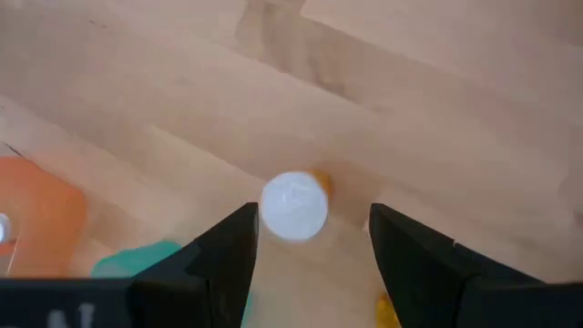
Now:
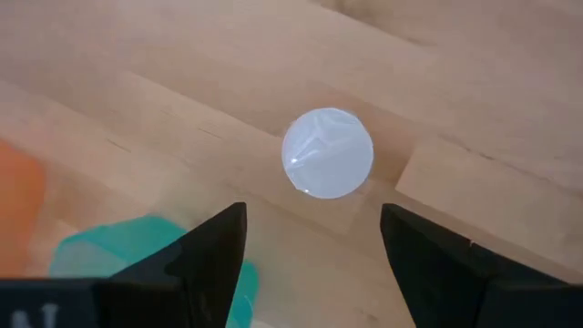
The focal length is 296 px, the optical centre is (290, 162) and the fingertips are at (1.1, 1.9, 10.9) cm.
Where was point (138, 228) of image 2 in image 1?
[156, 253]
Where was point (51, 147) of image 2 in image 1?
[91, 181]
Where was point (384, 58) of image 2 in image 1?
[353, 122]
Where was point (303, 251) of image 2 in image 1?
[288, 279]
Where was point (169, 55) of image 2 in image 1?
[184, 112]
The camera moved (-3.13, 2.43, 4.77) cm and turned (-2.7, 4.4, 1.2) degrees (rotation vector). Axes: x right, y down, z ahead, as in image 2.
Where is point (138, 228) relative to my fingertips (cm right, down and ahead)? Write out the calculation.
Same point in image 1: (156, 253)
Lens distortion: small
Without the rotation = (156, 253) rotated by (2.7, -4.4, -1.2) degrees = (132, 244)
Parallax in y = 244 - 228 = 16 px
Pixels from centre = 244 - 162 = 82 px
Depth = (focal length * move down - pixels from centre * move ahead) / parallax = (296 * 2.43 - 82 * 4.77) / 16 = (719.28 - 391.14) / 16 = 328.14 / 16 = 20.5 cm
Right of the camera ≈ -10.7 cm
Down from the camera ≈ 4.6 cm
From the fingertips = (right, down, depth) - fingertips = (-10.7, 4.6, 20.5) - (1.1, 1.9, 10.9) = (-11.8, 2.7, 9.6) cm
Between the fingers? no
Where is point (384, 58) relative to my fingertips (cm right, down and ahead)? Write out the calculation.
Same point in image 1: (353, 122)
Lens distortion: small
Without the rotation = (353, 122) rotated by (2.7, -4.4, -1.2) degrees = (329, 107)
Parallax in x = 329 - 384 = -55 px
Pixels from centre = 329 - 290 = 39 px
Depth = (focal length * move right - pixels from centre * move ahead) / parallax = (296 * (-3.13) - 39 * 4.77) / (-55) = (-926.48 - 186.03) / (-55) = -1112.51 / (-55) = 20.2 cm
Right of the camera = (x - centre x) * depth / focal length = (384 - 290) * 20.2 / 296 = 6.4 cm
Down from the camera = (y - centre y) * depth / focal length = (58 - 162) * 20.2 / 296 = -7.1 cm
From the fingertips = (right, down, depth) - fingertips = (6.4, -7.1, 20.2) - (1.1, 1.9, 10.9) = (5.3, -9.0, 9.3) cm
Between the fingers? no
